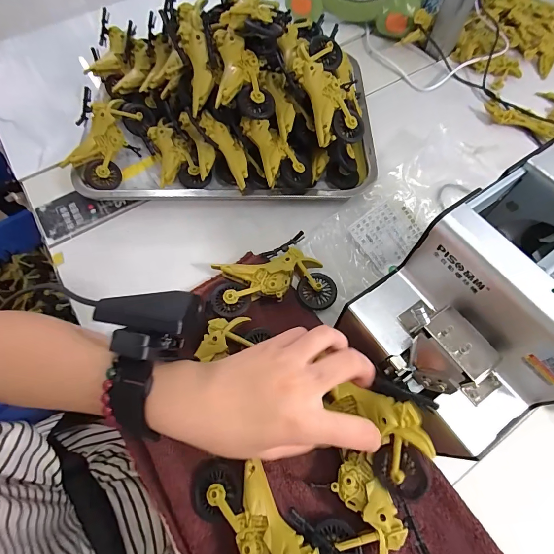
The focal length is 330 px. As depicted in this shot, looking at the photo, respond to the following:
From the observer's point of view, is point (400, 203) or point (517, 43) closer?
point (400, 203)

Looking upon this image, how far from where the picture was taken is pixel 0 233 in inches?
29.48

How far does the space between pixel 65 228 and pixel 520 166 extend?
16.80 inches

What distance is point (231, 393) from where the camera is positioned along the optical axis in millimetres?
212

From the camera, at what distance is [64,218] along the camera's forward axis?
1.237 feet

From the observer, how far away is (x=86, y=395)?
23.0cm

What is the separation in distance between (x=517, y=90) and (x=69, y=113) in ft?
3.472

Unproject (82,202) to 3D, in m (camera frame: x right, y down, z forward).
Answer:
(-0.227, -0.086, 0.384)

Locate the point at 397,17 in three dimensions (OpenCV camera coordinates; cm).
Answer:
(17.7, -38.0, 48.5)

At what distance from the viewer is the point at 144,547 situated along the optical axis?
324 mm

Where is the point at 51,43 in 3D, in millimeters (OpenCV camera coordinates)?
(-537, -556, 786)

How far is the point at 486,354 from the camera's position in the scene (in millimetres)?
208

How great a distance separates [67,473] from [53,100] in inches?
38.77

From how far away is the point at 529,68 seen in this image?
470 millimetres

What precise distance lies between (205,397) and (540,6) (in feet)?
2.431

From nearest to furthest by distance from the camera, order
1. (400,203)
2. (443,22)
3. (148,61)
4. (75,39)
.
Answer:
(400,203), (148,61), (443,22), (75,39)

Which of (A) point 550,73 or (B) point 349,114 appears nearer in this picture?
(B) point 349,114

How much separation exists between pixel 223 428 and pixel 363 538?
0.423 ft

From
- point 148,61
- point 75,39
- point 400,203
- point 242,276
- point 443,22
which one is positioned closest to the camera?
point 242,276

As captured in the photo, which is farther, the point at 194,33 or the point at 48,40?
the point at 48,40

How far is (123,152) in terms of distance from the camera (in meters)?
0.406

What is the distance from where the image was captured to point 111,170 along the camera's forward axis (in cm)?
38.5

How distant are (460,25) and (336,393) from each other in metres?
0.536
